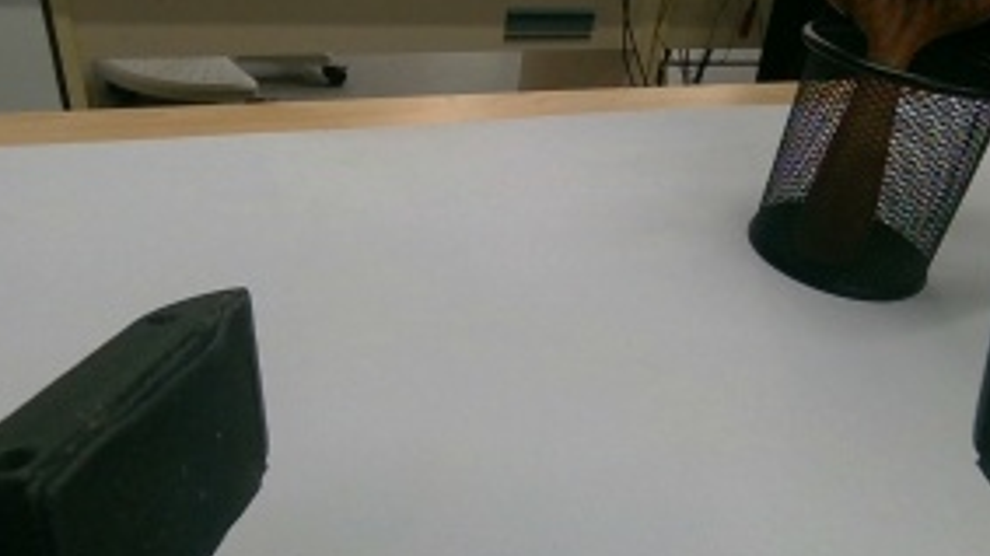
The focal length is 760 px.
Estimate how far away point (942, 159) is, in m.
0.30
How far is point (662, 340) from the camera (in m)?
0.28
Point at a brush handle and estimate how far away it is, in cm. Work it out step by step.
Position in the image: (834, 229)
Edge pixels: (822, 263), (883, 81)
Span in pixels = sqrt((883 - 822)^2 + (263 - 81)^2) = 192 px
Real span ≈ 7.9 cm
Depth = focal length * real span / span in pixels = 760 * 7.9 / 192 = 31.3 cm
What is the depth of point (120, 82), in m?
1.73
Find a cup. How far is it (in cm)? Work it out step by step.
Position in the image: (890, 127)
Edge pixels: (847, 294), (910, 68)
Span in pixels = sqrt((910 - 847)^2 + (294 - 68)^2) = 235 px
Real span ≈ 9.6 cm
Depth = focal length * real span / span in pixels = 760 * 9.6 / 235 = 31.0 cm
